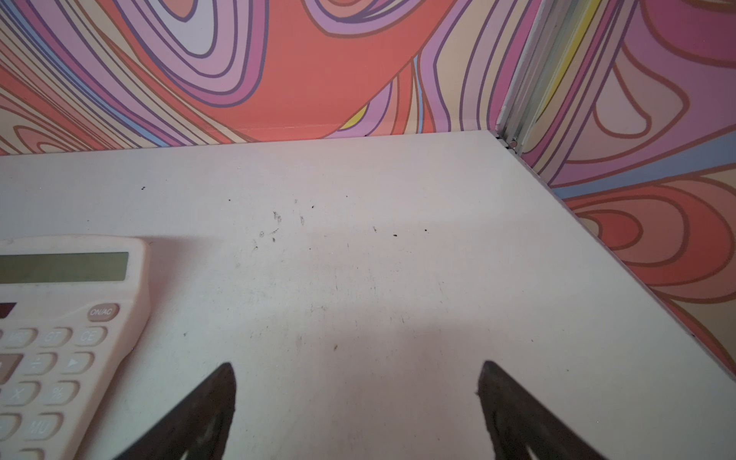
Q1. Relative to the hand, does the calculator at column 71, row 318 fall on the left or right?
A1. left

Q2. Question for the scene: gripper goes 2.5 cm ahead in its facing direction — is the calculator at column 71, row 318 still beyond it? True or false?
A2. true

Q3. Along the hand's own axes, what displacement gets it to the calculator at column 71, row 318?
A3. left: 17.6 cm, down: 3.2 cm and forward: 6.1 cm

